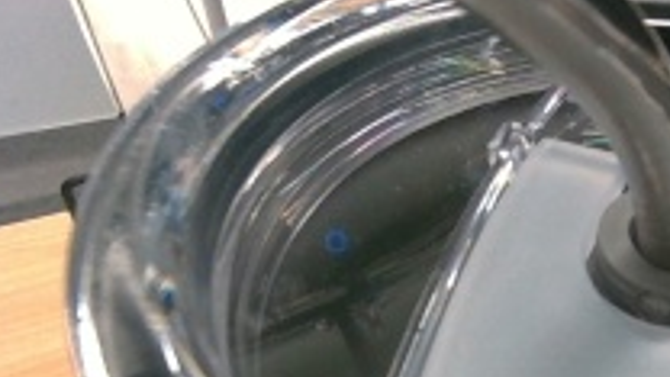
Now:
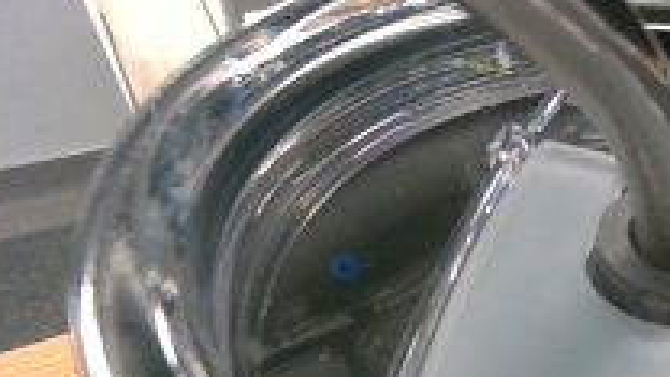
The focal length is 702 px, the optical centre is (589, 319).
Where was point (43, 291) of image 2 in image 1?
hidden
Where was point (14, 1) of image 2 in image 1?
out of view
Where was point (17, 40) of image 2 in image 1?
out of view
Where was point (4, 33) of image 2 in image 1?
out of view
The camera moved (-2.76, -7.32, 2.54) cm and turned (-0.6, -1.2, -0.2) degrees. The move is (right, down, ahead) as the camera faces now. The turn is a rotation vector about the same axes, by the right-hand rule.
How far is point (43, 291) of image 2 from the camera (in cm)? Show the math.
In image 1: hidden, so can't triangulate
Estimated depth ≈ 129.1 cm
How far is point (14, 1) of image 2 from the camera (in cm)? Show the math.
In image 1: out of view, so can't triangulate
Estimated depth ≈ 129.9 cm
